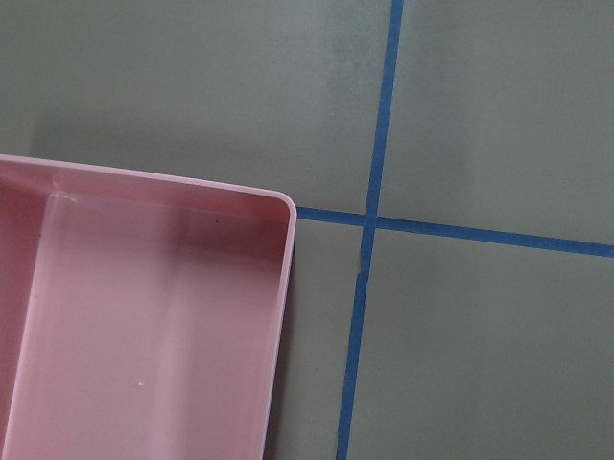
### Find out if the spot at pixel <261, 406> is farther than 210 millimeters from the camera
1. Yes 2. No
1. Yes

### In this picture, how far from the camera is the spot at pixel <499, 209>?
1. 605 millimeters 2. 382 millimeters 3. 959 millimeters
2. 382 millimeters

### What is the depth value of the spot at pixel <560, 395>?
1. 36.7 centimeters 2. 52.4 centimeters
1. 36.7 centimeters

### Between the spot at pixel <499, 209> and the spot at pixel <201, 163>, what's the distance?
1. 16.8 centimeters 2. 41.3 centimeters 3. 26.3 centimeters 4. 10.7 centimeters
3. 26.3 centimeters

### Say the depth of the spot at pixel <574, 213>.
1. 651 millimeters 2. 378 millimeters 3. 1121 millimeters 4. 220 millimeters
2. 378 millimeters

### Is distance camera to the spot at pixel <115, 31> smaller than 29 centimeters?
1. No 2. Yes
1. No

